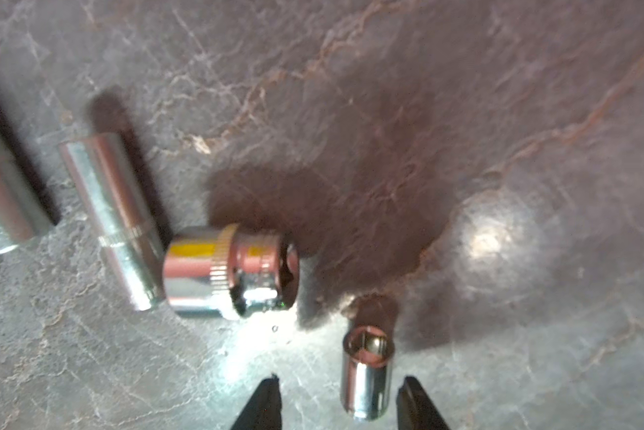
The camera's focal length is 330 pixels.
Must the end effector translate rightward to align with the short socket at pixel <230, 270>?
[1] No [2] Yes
[1]

